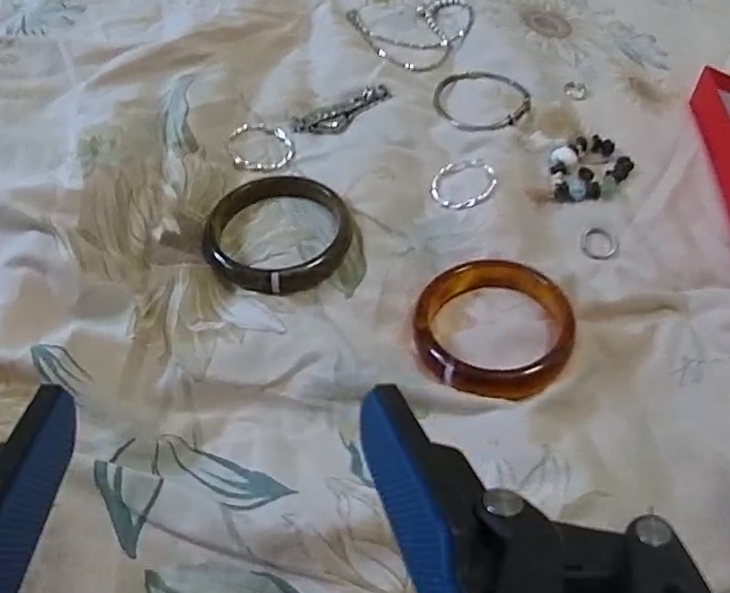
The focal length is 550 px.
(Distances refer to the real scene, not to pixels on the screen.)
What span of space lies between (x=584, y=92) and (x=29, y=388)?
16.30 inches

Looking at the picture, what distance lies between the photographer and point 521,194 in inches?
12.27

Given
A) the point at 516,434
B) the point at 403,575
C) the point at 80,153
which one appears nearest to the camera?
the point at 403,575

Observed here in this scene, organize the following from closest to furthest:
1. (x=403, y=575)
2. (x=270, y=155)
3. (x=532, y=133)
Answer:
(x=403, y=575) → (x=270, y=155) → (x=532, y=133)

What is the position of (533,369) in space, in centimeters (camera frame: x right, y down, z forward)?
(7.0, 3.0, 22.0)

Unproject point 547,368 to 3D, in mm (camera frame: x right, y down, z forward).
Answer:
(77, 30, 222)

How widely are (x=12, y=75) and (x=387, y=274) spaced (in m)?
0.300

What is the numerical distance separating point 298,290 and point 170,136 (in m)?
0.127

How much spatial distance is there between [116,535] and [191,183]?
0.615ft

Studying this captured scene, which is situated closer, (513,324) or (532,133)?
(513,324)

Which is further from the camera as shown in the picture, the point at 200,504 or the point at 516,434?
the point at 516,434

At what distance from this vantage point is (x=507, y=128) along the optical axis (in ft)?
1.143

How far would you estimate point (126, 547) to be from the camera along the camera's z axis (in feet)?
0.536

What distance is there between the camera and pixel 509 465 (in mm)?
199

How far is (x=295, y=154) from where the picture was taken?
0.313 meters

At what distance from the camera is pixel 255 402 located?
0.217m

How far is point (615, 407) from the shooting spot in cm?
22.9

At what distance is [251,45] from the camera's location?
0.363 meters

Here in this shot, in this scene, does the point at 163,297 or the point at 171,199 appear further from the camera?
the point at 171,199

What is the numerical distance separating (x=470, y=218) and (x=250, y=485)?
17.9cm

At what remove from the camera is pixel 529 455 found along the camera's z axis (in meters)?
0.199

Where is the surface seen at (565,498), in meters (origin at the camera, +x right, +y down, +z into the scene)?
(0.077, 0.073, 0.186)

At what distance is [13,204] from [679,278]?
36.4cm
